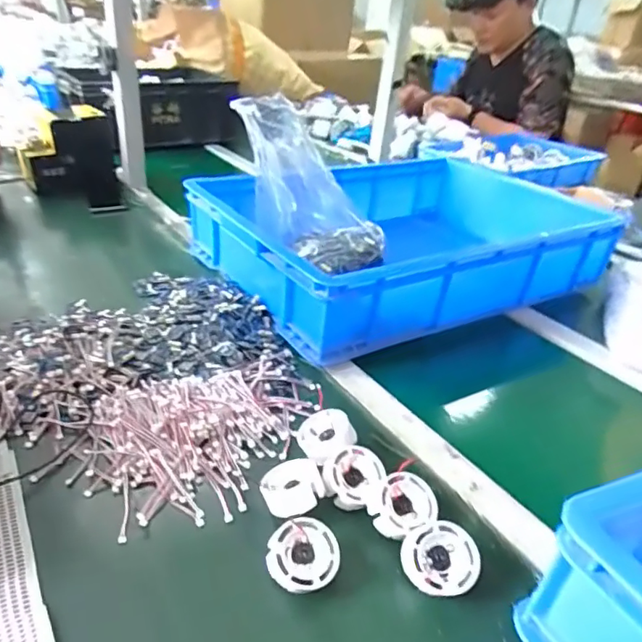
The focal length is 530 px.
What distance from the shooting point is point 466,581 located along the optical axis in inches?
15.86

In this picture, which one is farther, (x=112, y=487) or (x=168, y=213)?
(x=168, y=213)

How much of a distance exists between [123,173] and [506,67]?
4.540 feet

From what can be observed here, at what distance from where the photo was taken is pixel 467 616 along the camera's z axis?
399mm

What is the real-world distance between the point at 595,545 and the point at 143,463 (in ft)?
1.238

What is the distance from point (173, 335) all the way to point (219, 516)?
0.279m

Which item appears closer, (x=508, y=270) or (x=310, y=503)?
(x=310, y=503)

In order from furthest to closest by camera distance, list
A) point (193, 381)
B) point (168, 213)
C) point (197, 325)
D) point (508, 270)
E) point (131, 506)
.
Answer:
point (168, 213)
point (508, 270)
point (197, 325)
point (193, 381)
point (131, 506)

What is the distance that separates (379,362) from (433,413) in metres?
0.165

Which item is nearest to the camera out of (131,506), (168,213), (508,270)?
(131,506)

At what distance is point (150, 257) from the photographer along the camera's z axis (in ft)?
3.064

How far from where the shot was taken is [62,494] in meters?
0.467

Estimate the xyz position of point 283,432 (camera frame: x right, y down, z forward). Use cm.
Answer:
(-4.1, 12.0, 55.4)

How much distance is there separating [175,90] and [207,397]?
1269 mm

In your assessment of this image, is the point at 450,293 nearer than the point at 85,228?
Yes

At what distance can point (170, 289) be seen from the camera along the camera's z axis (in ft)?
2.598

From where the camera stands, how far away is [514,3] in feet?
5.834

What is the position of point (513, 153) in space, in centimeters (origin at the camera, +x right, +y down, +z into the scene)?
(55.0, -47.9, 165.0)

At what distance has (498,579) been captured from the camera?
1.368ft

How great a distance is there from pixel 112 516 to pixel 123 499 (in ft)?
0.060

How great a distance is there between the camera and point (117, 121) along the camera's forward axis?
3.858 feet

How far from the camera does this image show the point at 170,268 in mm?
905

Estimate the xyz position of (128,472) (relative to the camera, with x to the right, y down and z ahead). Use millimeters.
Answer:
(-186, 146, 482)
